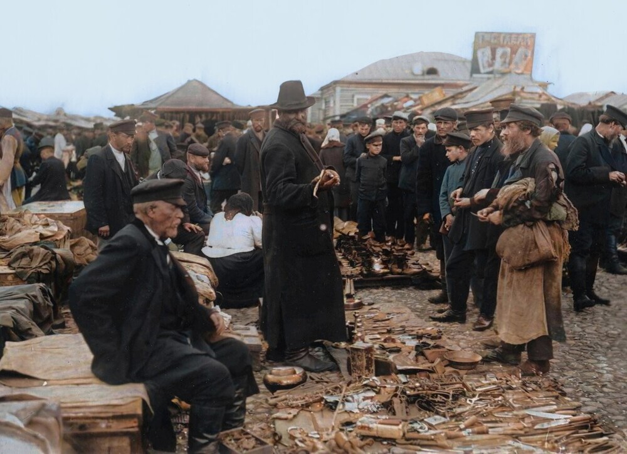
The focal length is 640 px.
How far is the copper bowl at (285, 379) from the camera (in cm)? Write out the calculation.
Edge pixels: (263, 382), (306, 372)
Actual size ≈ 32.8 cm
Size in the image = √((306 − 263)² + (382 − 372)²) = 44 px
Distance = focal length × actual size / size in the image = 640 × 32.8 / 44 = 477.1 cm
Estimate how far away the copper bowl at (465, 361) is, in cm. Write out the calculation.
Edge pixels: (444, 356), (481, 359)
Actual size ≈ 30.7 cm
Size in the image = √((481 − 444)² + (359 − 356)²) = 37 px
Distance = focal length × actual size / size in the image = 640 × 30.7 / 37 = 531.0 cm
